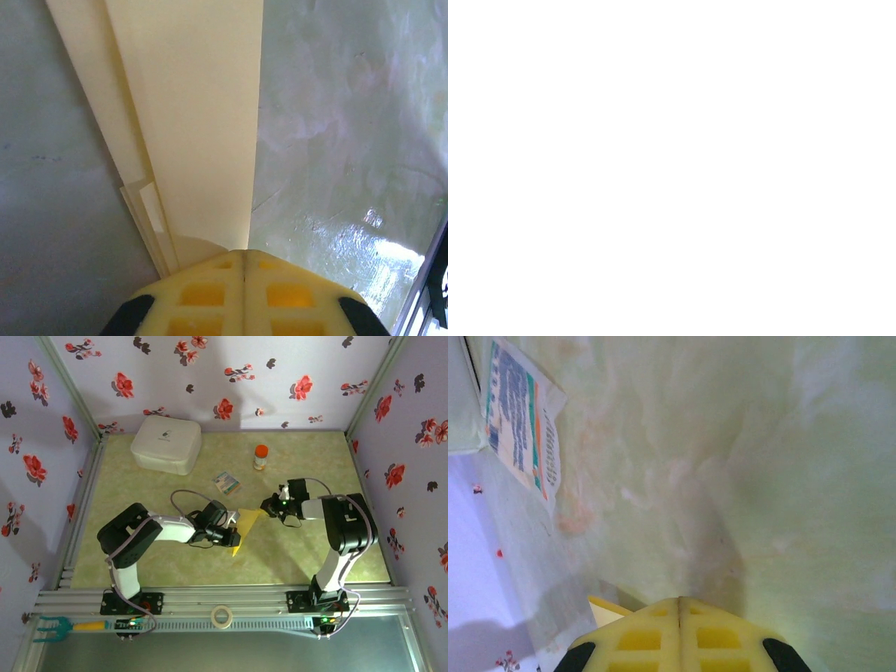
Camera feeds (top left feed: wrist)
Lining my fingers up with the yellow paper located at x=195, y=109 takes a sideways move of 13 millimetres left.
